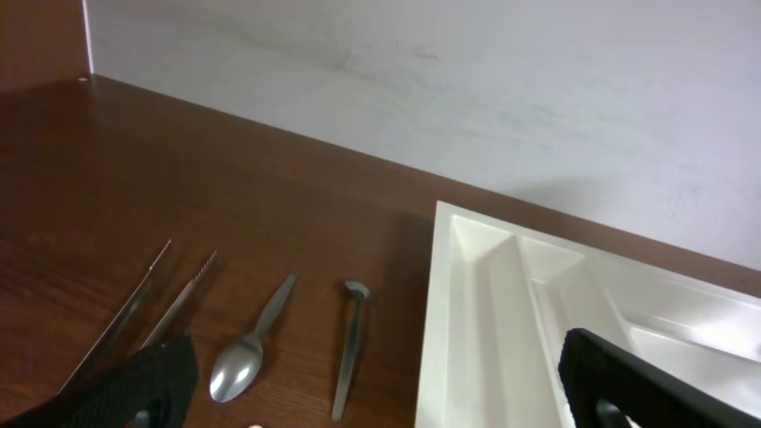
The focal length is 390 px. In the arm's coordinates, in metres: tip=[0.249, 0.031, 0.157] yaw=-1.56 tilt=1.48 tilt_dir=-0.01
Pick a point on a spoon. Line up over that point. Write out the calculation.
Spoon: at (241, 357)
Where the gripper would land: below the image
Offset right in the image ≈ -0.056 m
Offset up in the image ≈ 0.106 m
Image right, in the arm's axes = (cos(yaw), sin(yaw)) = (cos(-1.56), sin(-1.56)) = (0.011, -1.000)
Image up, in the arm's axes = (-sin(yaw), cos(yaw)) = (1.000, 0.011)
Move = offset right × image right + offset up × image up = -0.056 × (0.011, -1.000) + 0.106 × (1.000, 0.011) = (0.105, 0.057) m
Target = tip + move = (0.249, 0.031) + (0.105, 0.057) = (0.354, 0.088) m
Distance to move = √(0.105² + 0.057²) = 0.119 m
Lined up to begin with (within 0.02 m)? 0.119 ≥ 0.02, so no
